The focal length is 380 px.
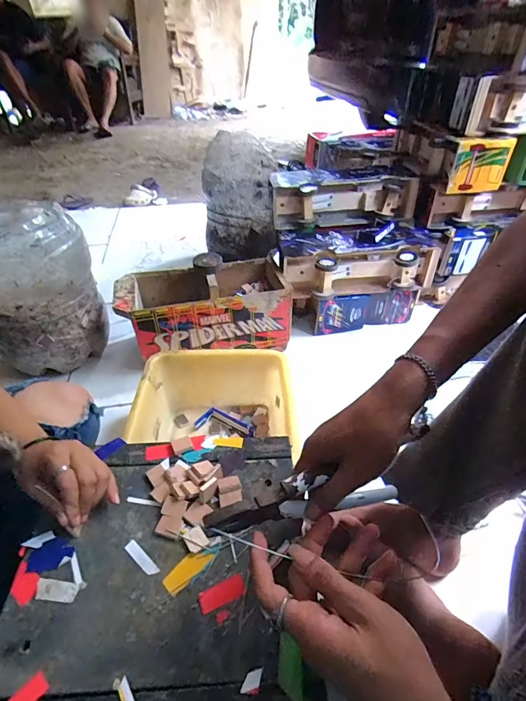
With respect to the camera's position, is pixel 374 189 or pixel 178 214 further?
pixel 178 214

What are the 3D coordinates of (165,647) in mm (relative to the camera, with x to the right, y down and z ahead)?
(-83, 250, 317)

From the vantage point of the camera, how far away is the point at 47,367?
2.607 feet

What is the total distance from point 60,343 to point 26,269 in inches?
6.66

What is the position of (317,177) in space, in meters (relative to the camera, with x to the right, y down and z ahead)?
(0.136, -0.433, 0.950)

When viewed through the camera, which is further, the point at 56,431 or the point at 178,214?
the point at 178,214

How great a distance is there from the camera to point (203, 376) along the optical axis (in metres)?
0.754

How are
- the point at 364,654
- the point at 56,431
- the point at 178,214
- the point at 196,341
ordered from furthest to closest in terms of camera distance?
the point at 178,214 → the point at 196,341 → the point at 56,431 → the point at 364,654

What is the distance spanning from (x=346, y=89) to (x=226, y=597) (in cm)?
207.3

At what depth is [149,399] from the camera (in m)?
0.676

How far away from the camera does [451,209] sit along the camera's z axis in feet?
3.167

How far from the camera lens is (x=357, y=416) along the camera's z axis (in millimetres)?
319

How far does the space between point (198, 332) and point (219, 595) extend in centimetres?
55.9

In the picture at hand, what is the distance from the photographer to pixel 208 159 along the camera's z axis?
1.141 metres

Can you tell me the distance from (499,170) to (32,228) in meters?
0.956

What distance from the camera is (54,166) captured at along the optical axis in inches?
91.05

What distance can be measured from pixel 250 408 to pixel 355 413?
47.6cm

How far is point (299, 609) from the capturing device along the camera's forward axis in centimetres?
26.5

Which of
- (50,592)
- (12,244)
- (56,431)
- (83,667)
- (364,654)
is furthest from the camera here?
(12,244)

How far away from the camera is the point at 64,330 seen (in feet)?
2.535

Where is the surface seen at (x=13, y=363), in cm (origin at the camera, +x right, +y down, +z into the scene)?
(-52.9, 2.8, 79.5)

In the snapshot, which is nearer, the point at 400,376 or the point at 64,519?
the point at 400,376

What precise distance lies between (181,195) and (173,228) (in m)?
0.619
